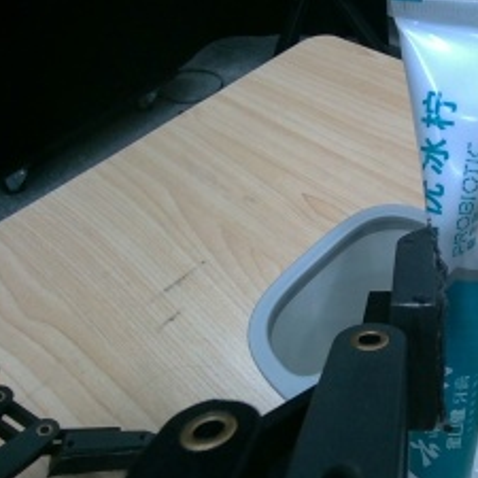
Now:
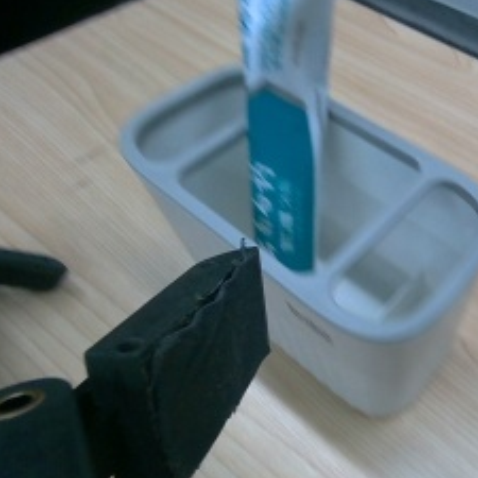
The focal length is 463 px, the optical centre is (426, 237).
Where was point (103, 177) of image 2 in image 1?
[193, 308]
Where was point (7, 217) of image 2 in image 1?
[95, 366]
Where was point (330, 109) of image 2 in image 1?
out of view
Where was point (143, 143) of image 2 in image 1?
[272, 330]
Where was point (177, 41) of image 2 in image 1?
[256, 135]
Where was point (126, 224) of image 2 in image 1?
[223, 368]
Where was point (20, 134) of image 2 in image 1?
[105, 260]
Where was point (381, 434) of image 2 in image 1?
out of view
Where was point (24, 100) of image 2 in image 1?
[107, 219]
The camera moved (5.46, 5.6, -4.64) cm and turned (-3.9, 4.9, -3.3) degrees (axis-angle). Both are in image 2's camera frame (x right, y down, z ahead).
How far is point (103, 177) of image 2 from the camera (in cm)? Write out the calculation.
Match in image 1: (193, 308)
Lens distortion: small
Without the rotation = (193, 308) rotated by (3.9, -4.9, 3.3) degrees = (140, 263)
Parallax in y = 263 − 177 = 86 px
Pixels from centre = 263 − 237 = 26 px
Depth = (focal length × move down − pixels from centre × move ahead) ÷ parallax = (463 × 5.6 − 26 × (-4.64)) ÷ 86 = (2592.8 − (-120.64)) ÷ 86 = 2713.44 ÷ 86 = 31.6 cm
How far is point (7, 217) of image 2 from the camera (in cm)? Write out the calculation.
Match in image 1: (95, 366)
Lens distortion: small
Without the rotation = (95, 366) rotated by (3.9, -4.9, 3.3) degrees = (31, 319)
Parallax in y = 319 − 217 = 102 px
Pixels from centre = 319 − 237 = 82 px
Depth = (focal length × move down − pixels from centre × move ahead) ÷ parallax = (463 × 5.6 − 82 × (-4.64)) ÷ 102 = (2592.8 − (-380.48)) ÷ 102 = 2973.28 ÷ 102 = 29.1 cm
